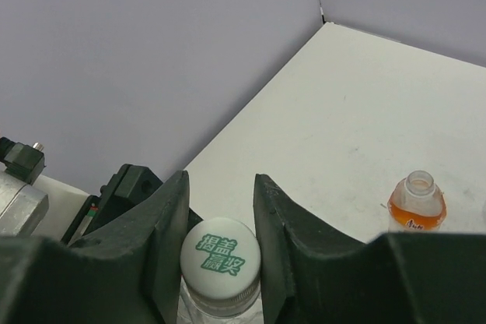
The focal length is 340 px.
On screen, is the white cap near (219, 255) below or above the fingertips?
below
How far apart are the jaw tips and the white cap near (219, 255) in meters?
0.041
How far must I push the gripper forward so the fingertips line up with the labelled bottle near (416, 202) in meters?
0.105
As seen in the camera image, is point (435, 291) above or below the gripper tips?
below
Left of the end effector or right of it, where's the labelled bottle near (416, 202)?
right
